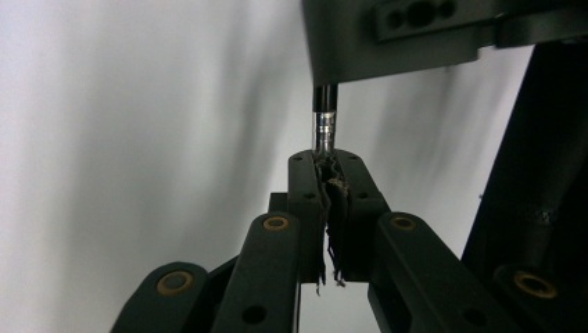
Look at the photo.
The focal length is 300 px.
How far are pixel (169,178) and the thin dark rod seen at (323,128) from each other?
roughly 10.3 cm
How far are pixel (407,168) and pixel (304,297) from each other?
roughly 9.7 cm
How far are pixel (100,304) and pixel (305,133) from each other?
roughly 14.7 cm
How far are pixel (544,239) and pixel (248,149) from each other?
roughly 19.0 cm
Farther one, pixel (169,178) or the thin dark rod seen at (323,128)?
I'd go with pixel (169,178).
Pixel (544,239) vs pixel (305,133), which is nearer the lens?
Pixel (305,133), by the look of it.
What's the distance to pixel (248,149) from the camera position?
Estimated at 15.9 cm.
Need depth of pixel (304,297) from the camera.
Pixel (304,297) sits about 18.0 cm away.
